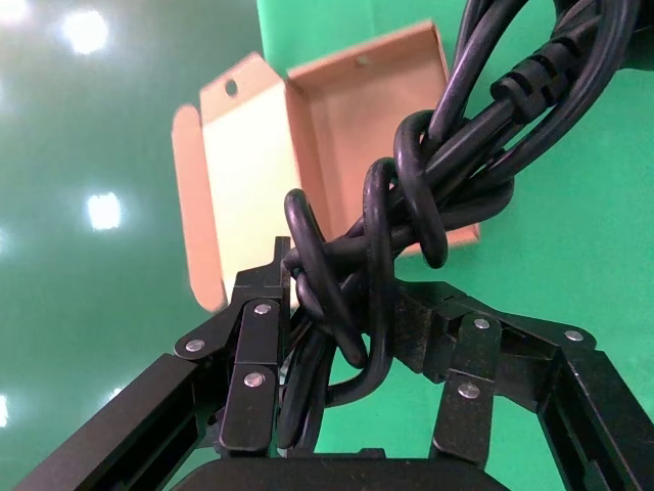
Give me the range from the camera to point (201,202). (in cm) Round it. 62
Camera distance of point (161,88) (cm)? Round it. 66
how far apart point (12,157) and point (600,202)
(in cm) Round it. 91
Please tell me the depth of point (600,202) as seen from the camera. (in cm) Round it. 47
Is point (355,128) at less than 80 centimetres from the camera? Yep.
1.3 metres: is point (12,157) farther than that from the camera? Nope.
